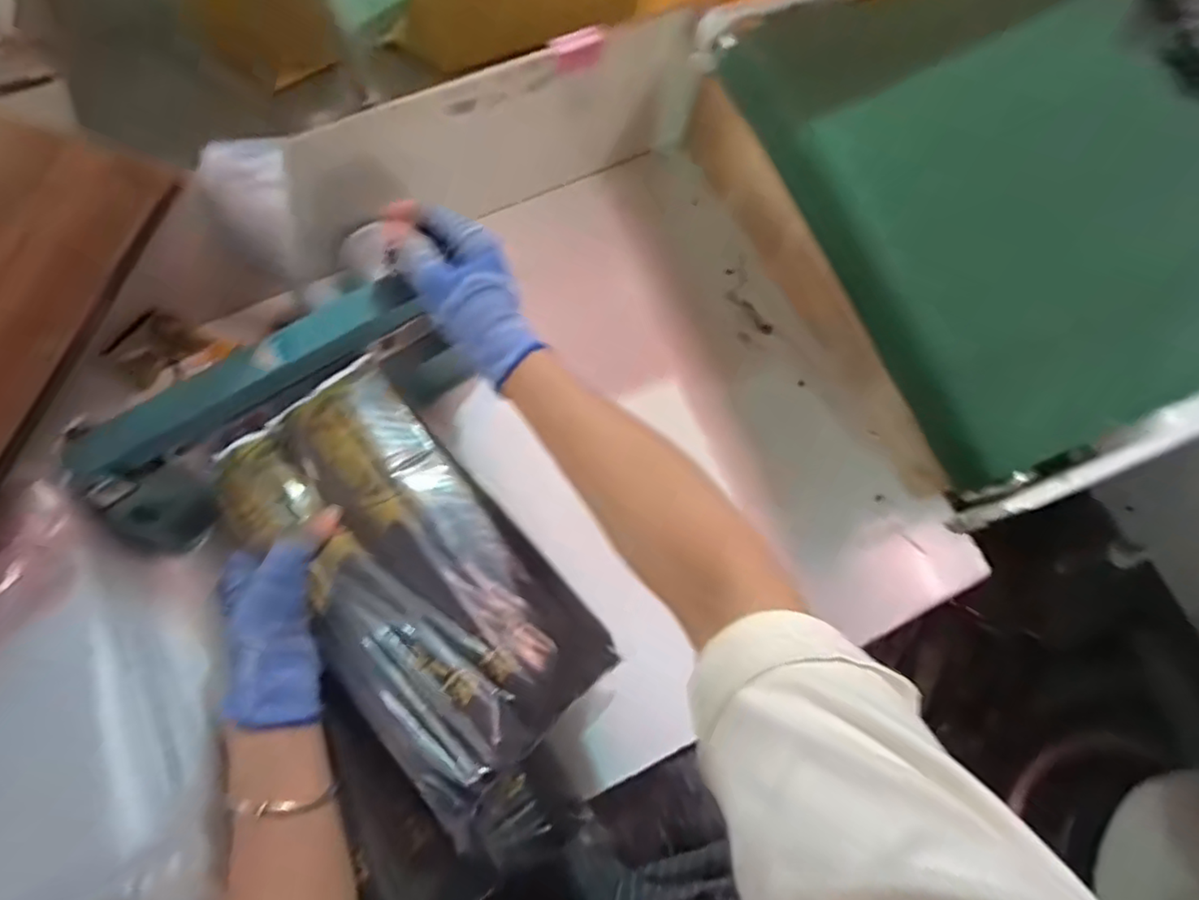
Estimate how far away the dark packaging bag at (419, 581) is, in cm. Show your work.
Endpoints: (272, 422), (560, 822)
Actual size ≈ 32.8 cm
Apparent size = sqrt((560 - 272)^2 + (822 - 422)^2) = 493 px
Focal length ≈ 610 px
Distance = focal length * actual size / apparent size = 610 * 32.8 / 493 = 40.6 cm
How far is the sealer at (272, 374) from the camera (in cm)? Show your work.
Endpoints: (101, 514), (444, 345)
Actual size ≈ 27.9 cm
Apparent size = sqrt((444 - 101)^2 + (514 - 345)^2) = 382 px
Distance = focal length * actual size / apparent size = 610 * 27.9 / 382 = 44.6 cm
